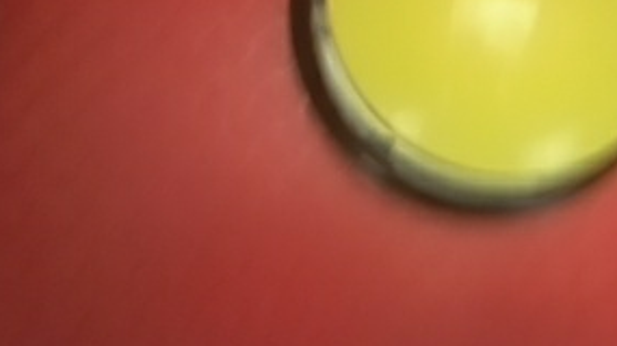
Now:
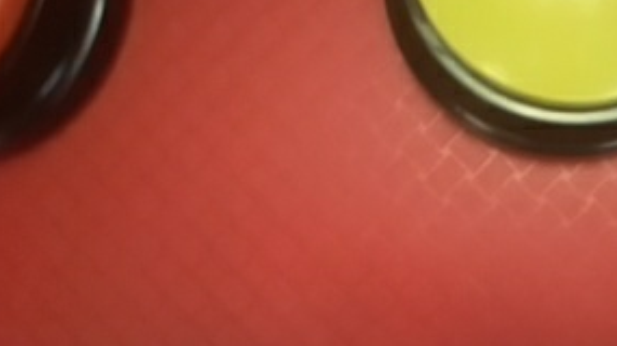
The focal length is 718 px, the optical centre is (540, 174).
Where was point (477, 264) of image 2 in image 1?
[389, 318]
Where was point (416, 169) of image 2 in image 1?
[323, 220]
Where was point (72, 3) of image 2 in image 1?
out of view
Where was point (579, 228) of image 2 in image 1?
[494, 278]
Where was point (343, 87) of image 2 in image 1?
[239, 130]
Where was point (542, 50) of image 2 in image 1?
[474, 119]
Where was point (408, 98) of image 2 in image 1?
[313, 143]
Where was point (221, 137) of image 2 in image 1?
[98, 184]
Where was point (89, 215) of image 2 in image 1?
out of view
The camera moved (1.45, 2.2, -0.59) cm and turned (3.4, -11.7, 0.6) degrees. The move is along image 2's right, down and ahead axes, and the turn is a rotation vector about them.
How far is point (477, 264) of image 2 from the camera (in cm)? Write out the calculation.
Same point in image 1: (389, 318)
Lens distortion: small
With the camera's turn undone = (389, 318) rotated by (-3.4, 11.7, -0.6) degrees = (539, 360)
Disparity in y = 360 - 264 = 96 px
Pixels from centre = 360 - 174 = 186 px
Depth = (focal length * move down - pixels from centre * move ahead) / disparity = (718 * 2.2 - 186 * (-0.59)) / 96 = (1579.6 - (-109.74)) / 96 = 1689.34 / 96 = 17.6 cm
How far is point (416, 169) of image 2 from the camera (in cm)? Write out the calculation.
Same point in image 1: (323, 220)
Lens distortion: small
With the camera's turn undone = (323, 220) rotated by (-3.4, 11.7, -0.6) degrees = (476, 262)
Disparity in y = 262 - 169 = 93 px
Pixels from centre = 262 - 174 = 88 px
Depth = (focal length * move down - pixels from centre * move ahead) / disparity = (718 * 2.2 - 88 * (-0.59)) / 93 = (1579.6 - (-51.92)) / 93 = 1631.52 / 93 = 17.5 cm
